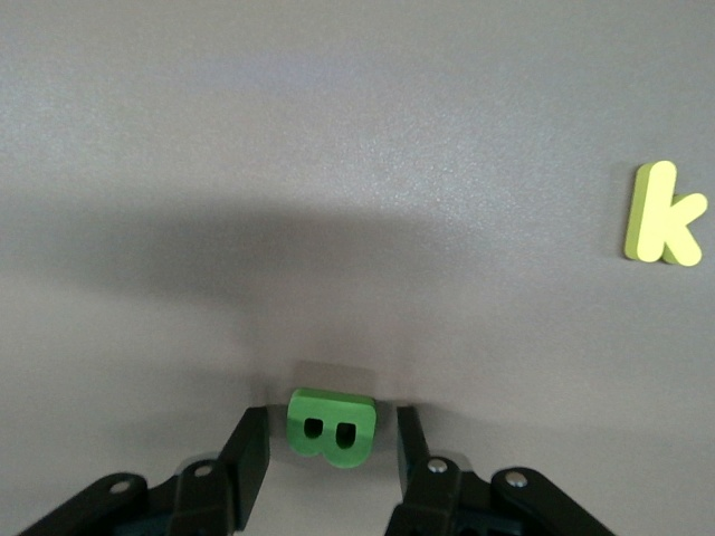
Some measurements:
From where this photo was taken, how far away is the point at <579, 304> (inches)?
5.9 in
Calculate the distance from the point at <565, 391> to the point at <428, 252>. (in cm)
7.1 cm
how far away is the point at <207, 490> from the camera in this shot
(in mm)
106 mm
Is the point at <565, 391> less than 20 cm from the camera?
yes
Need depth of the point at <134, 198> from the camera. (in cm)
14.5 cm
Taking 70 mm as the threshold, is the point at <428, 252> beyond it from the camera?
yes
